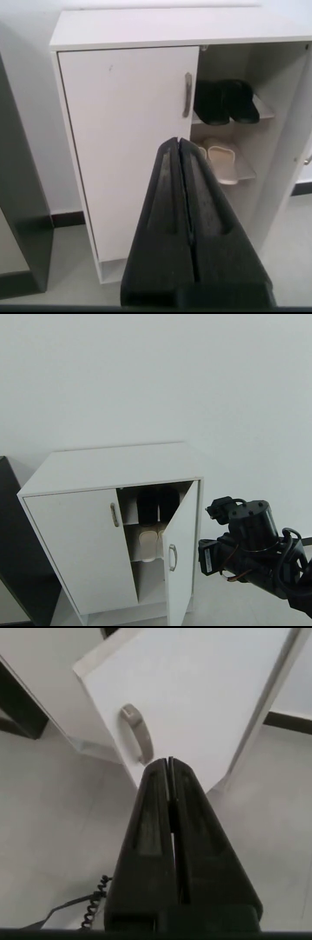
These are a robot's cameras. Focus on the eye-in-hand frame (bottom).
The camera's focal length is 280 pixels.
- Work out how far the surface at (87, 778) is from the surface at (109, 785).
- 9.2 cm
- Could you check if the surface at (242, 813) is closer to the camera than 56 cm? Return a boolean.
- false
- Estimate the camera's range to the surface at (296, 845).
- 93.0 cm
